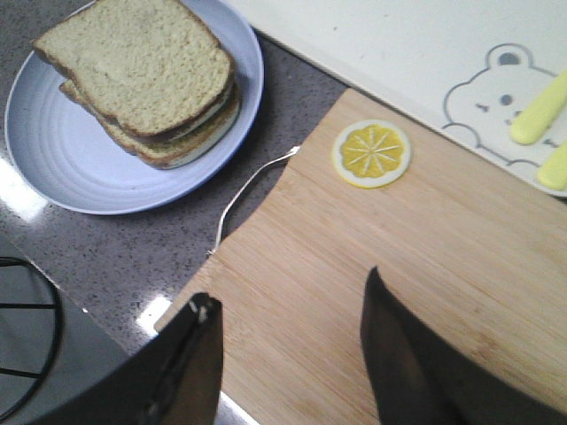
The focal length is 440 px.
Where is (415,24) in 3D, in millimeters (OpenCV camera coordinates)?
(119, -157, 387)

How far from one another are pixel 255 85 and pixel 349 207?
0.126 metres

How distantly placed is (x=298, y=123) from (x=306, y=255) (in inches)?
4.69

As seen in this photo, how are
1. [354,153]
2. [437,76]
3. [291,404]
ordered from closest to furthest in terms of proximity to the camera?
[291,404], [354,153], [437,76]

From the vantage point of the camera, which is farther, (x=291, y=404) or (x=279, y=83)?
(x=279, y=83)

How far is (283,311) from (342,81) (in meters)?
0.198

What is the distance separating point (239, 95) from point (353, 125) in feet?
0.346

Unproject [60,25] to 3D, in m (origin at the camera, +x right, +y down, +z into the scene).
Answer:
(-0.176, -0.142, 0.353)

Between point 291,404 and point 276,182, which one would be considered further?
point 276,182

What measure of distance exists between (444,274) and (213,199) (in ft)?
0.598

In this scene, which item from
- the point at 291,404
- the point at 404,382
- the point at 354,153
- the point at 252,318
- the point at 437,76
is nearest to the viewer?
the point at 404,382

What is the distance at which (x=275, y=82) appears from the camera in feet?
1.268

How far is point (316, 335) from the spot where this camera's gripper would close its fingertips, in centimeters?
18.6

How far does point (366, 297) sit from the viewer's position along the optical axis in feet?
0.360

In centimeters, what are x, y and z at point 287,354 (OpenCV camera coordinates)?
(0.4, 10.1, 29.0)

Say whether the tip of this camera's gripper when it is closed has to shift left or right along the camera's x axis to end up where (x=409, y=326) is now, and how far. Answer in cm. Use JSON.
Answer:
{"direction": "right", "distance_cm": 2.3}

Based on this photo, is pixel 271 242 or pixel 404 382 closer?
pixel 404 382

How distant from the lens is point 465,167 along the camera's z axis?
0.321 metres

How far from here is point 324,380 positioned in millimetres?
283

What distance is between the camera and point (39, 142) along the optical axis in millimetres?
387

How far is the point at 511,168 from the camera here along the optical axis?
325 millimetres

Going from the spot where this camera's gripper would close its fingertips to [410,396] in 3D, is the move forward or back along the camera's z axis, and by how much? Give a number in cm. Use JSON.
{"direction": "back", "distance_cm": 5.0}

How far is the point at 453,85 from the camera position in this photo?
0.361 m

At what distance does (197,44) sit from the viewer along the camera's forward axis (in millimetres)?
345

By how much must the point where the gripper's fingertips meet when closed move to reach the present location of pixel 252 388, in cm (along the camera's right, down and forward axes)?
(-2.2, 8.9, 16.9)

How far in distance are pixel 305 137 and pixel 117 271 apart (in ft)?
0.605

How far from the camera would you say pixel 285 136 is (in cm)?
36.6
